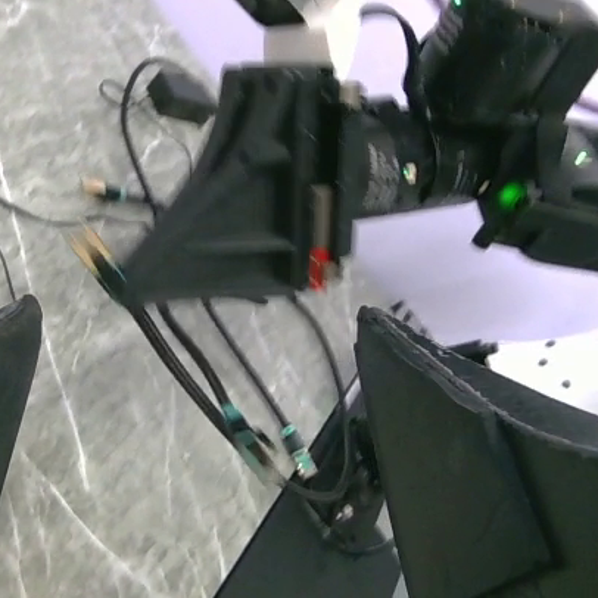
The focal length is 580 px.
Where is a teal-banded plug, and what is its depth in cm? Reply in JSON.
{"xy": [295, 444], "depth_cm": 47.6}
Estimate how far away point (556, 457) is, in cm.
6.1
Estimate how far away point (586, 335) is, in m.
0.427
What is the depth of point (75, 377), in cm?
38.4
